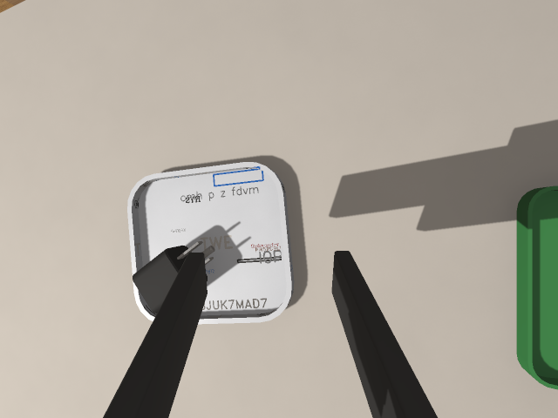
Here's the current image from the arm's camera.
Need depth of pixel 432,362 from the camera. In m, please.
0.198 m or so.
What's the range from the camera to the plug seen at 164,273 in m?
I'd say 0.198 m.
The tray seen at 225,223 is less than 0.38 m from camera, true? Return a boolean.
true
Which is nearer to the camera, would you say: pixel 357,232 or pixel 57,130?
I'd say pixel 357,232.
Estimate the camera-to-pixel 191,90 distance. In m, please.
That's 0.232 m.
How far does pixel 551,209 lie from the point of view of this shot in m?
Close to 0.184 m.
